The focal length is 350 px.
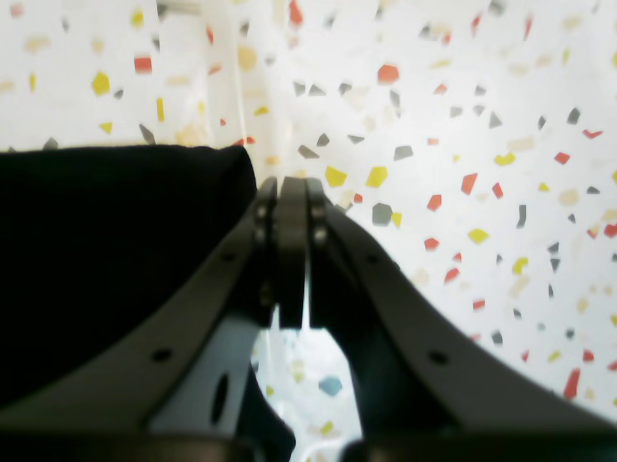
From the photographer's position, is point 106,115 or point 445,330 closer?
point 445,330

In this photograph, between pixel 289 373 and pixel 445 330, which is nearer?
pixel 445 330

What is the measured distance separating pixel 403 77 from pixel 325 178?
0.244ft

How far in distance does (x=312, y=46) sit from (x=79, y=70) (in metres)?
0.131

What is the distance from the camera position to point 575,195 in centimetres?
22.4

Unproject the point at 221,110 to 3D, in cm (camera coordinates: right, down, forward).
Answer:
(-5.0, -6.9, 20.0)

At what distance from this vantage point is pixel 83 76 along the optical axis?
7.53 inches

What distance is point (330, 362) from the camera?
21.6 cm

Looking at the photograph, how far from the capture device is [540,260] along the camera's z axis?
22.5cm

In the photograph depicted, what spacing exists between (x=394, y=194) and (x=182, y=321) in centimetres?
17.0

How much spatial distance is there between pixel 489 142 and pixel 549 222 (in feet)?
0.210

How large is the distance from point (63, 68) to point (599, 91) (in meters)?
0.316

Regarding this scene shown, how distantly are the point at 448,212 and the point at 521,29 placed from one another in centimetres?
11.7

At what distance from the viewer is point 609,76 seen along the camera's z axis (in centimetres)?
22.0

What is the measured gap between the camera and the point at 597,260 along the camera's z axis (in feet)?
0.749

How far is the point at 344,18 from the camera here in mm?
202

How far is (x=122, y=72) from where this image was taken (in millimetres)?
193

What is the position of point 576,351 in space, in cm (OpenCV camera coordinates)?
(17.4, 7.8, 23.2)

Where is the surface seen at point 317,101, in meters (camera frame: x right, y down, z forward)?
(0.005, -0.075, 0.204)

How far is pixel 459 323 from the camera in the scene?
0.222m
